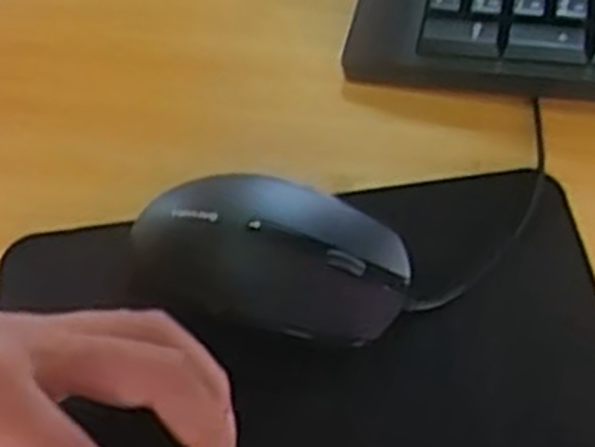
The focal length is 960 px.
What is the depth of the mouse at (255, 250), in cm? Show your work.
Endpoints: (133, 224), (408, 292)
Physical size: about 11.2 cm
Size in the image = sqrt((408 - 133)^2 + (292 - 224)^2) = 283 px
Distance = focal length * physical size / size in the image = 960 * 11.2 / 283 = 38.0 cm
